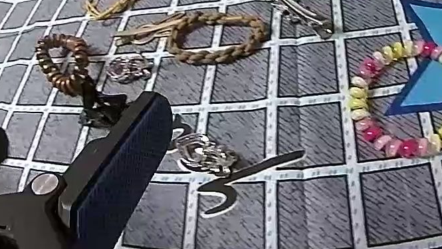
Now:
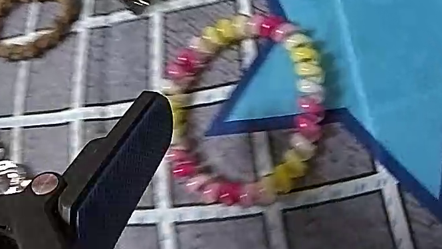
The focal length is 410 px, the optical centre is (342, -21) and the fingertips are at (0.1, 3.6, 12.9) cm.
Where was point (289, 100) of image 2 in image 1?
out of view
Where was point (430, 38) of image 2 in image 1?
out of view
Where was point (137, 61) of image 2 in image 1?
[325, 69]
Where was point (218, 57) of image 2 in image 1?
[391, 67]
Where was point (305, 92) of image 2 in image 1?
out of view
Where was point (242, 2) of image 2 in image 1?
[404, 35]
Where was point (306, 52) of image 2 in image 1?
out of view
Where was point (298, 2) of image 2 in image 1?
out of view
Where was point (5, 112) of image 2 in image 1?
[190, 101]
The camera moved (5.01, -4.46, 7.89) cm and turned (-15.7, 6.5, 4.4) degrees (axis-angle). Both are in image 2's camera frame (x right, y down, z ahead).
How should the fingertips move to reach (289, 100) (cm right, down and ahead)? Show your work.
Same point in image 1: out of view, so can't triangulate
Estimated depth ≈ 13.9 cm
Right of the camera ≈ -1.9 cm
Down from the camera ≈ 4.3 cm
Offset = (right, down, depth) - fingertips = (-1.9, 4.3, 13.9) - (0.1, 3.6, 12.9) = (-2.0, 0.7, 1.0) cm
Between the fingers? maybe
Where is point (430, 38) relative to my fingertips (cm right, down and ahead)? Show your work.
Same point in image 1: out of view, so can't triangulate
Estimated depth ≈ 15.1 cm
Right of the camera = (x - centre x) × depth / focal length = (430 - 342) × 15.1 / 410 = 3.2 cm
Down from the camera = (y - centre y) × depth / focal length = (38 - (-21)) × 15.1 / 410 = 2.2 cm
Offset = (right, down, depth) - fingertips = (3.2, 2.2, 15.1) - (0.1, 3.6, 12.9) = (3.1, -1.4, 2.2) cm
Between the fingers? no
